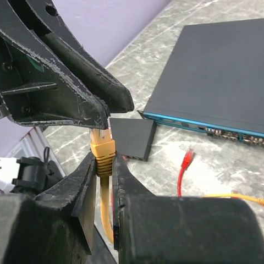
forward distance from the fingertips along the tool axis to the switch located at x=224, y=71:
31.7 centimeters.
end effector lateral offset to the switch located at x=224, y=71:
Right by 24.5 centimeters.
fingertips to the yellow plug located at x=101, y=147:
2.1 centimeters.
